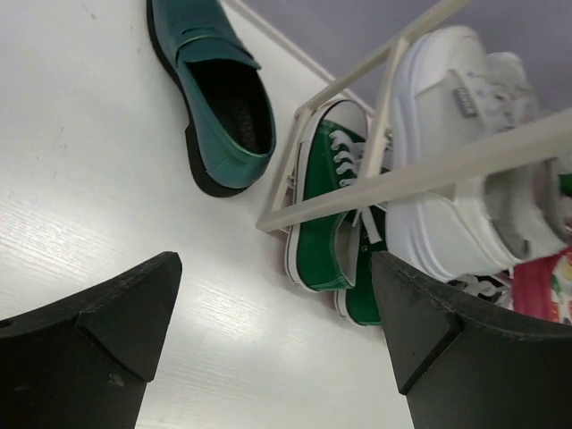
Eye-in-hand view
Which way, left or right, should a helper shove the white sneaker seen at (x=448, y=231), as seen by the camera, so the gap between it and the gripper grows? Format: JSON
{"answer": "right"}

Suppose something hits the dark teal-green glossy loafer on the side next to the white sneaker. Does the dark teal-green glossy loafer move right or left in the image? Format: JSON
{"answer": "left"}

If a depth cutoff kept only the closer of the white sneaker and the dark teal-green glossy loafer, would the white sneaker be cut out? Format: JSON
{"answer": "no"}

If a sensor reports each object's distance from the lens in meters, which reading would be lower, the white sneaker or the dark teal-green glossy loafer? Format: JSON
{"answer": "the white sneaker"}

